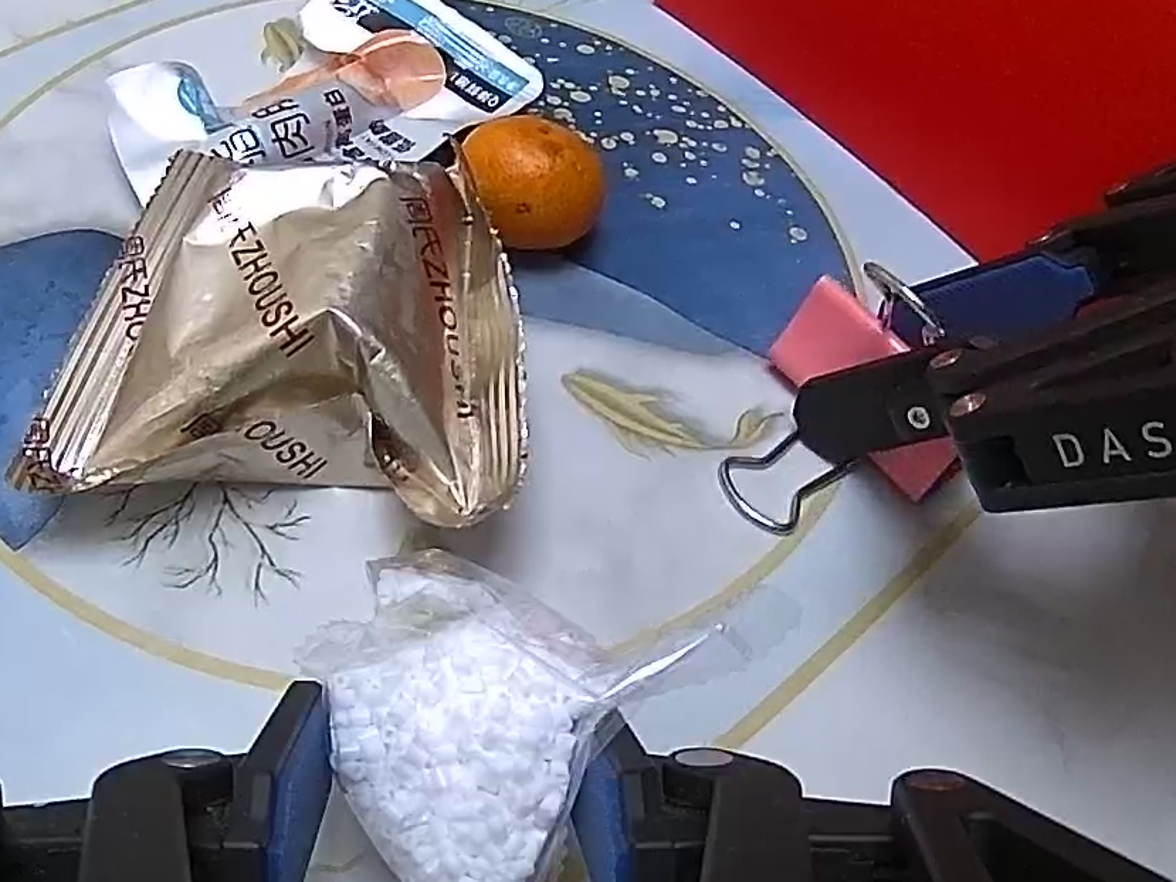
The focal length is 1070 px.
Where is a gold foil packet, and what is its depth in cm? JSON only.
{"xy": [318, 325], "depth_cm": 18.9}
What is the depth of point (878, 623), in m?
0.208
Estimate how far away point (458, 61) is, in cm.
28.7
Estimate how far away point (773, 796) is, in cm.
9.4
